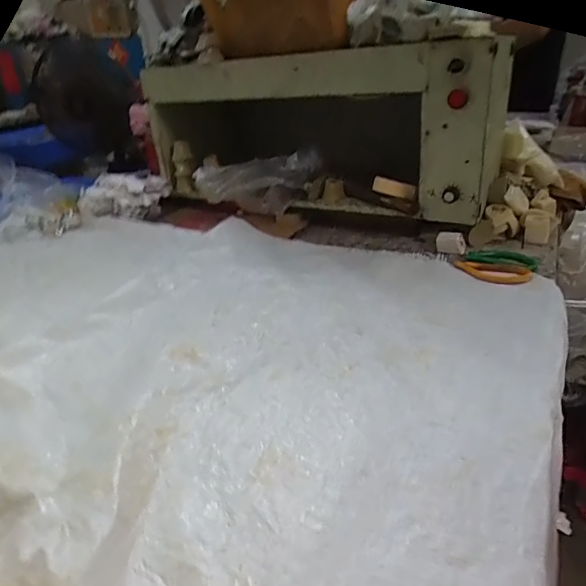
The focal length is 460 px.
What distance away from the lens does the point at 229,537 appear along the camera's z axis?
0.36 meters

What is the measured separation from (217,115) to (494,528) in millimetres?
867

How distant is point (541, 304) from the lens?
631mm

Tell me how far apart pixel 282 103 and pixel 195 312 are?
429mm

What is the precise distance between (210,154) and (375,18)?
479 mm

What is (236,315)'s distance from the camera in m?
0.65

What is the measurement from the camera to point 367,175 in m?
0.91

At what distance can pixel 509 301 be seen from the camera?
0.64 meters

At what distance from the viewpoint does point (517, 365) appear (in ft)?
1.71

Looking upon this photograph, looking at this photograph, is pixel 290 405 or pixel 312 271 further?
pixel 312 271

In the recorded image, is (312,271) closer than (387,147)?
Yes

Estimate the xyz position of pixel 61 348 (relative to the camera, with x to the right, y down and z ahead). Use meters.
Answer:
(-0.300, 0.072, 0.601)

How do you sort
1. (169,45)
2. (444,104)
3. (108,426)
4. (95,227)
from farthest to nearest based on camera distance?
1. (95,227)
2. (169,45)
3. (444,104)
4. (108,426)

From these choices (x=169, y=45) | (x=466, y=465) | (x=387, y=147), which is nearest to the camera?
(x=466, y=465)

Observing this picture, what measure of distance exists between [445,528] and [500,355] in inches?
9.69

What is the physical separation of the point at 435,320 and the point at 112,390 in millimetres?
407

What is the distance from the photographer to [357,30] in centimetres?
72.5

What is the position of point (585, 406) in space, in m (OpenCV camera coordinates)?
(0.826, 0.321, 1.308)

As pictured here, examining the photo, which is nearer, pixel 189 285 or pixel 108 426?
pixel 108 426

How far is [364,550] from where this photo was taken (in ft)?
1.13

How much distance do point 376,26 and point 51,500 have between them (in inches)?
28.51

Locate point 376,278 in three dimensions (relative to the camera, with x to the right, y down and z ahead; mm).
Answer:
(128, -22, 713)

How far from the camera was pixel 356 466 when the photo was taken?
0.41m
